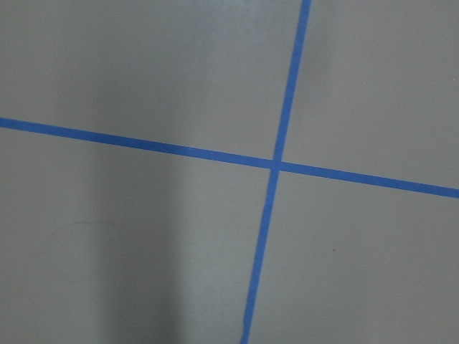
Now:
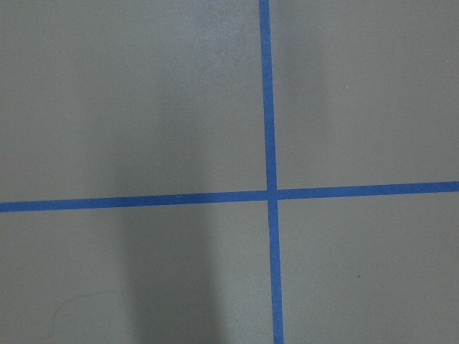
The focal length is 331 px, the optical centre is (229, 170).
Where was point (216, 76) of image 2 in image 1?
[250, 44]
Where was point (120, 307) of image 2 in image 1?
[116, 238]
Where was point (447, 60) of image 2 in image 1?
[454, 79]
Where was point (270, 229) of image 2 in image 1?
[267, 195]
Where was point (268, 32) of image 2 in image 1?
[306, 14]
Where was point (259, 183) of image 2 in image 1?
[266, 152]
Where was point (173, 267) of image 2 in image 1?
[172, 211]
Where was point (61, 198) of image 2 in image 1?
[78, 127]
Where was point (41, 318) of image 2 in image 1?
[39, 234]
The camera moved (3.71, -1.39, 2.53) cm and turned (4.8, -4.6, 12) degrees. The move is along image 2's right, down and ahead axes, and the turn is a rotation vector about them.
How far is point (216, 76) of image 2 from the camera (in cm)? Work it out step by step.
Same point in image 1: (250, 44)
Lens distortion: small
Corrected for the turn = (250, 44) rotated by (-4.8, 4.6, -12) degrees = (252, 70)
Disparity in x = 252 − 216 = 36 px
Pixels from centre = 252 − 229 = 23 px
Depth = (focal length × move right − pixels from centre × move ahead) / disparity = (331 × 3.71 − 23 × 2.53) / 36 = (1228.01 − 58.19) / 36 = 1169.82 / 36 = 32.5 cm
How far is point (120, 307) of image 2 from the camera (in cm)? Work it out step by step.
Same point in image 1: (116, 238)
Lens distortion: small
Corrected for the turn = (116, 238) rotated by (-4.8, 4.6, -12) degrees = (162, 285)
Disparity in x = 162 − 120 = 42 px
Pixels from centre = 162 − 229 = -67 px
Depth = (focal length × move right − pixels from centre × move ahead) / disparity = (331 × 3.71 − (-67) × 2.53) / 42 = (1228.01 − (-169.51)) / 42 = 1397.52 / 42 = 33.3 cm
